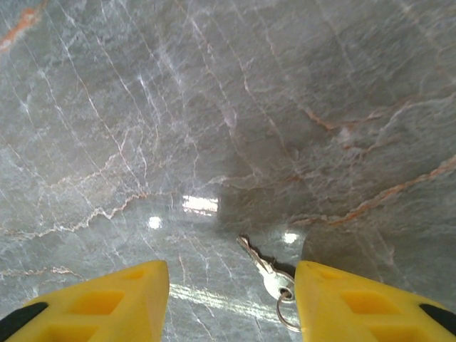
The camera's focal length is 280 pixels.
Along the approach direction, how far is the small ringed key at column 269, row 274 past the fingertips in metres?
About 0.006 m, forward only.
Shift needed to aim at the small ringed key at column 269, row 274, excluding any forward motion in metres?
The offset is 0.014 m to the right and 0.007 m down.
